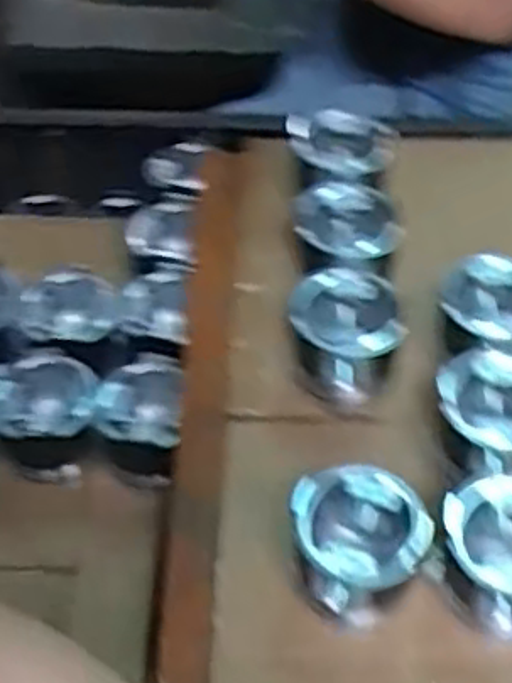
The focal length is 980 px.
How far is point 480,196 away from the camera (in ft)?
3.826

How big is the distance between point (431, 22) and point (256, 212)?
35.2 centimetres

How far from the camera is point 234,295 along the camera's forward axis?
3.346 feet

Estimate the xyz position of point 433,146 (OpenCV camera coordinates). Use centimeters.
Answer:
(21.3, -23.4, 116.0)

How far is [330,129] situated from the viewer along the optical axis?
1072mm

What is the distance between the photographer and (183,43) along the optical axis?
1.795 meters

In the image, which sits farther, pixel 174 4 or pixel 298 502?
pixel 174 4

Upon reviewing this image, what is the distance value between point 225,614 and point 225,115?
64.1 centimetres

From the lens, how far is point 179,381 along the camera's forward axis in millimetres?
987

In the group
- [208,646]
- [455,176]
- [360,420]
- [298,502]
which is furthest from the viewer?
[455,176]

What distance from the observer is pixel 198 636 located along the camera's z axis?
0.823 metres

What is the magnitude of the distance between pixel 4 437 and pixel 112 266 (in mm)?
356

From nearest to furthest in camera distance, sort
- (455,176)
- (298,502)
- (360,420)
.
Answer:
(298,502)
(360,420)
(455,176)

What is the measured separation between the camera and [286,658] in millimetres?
785

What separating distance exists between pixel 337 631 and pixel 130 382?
331 millimetres

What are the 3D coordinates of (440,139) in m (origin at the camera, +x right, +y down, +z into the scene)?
(0.222, -0.244, 1.167)

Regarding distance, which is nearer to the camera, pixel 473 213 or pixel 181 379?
pixel 181 379

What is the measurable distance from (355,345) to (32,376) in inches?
13.15

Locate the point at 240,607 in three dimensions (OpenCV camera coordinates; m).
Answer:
(-0.012, 0.220, 0.815)

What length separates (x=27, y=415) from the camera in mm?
983

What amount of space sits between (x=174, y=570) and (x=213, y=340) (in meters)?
0.248

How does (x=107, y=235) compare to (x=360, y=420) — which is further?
(x=107, y=235)

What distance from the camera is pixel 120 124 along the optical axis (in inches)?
48.13
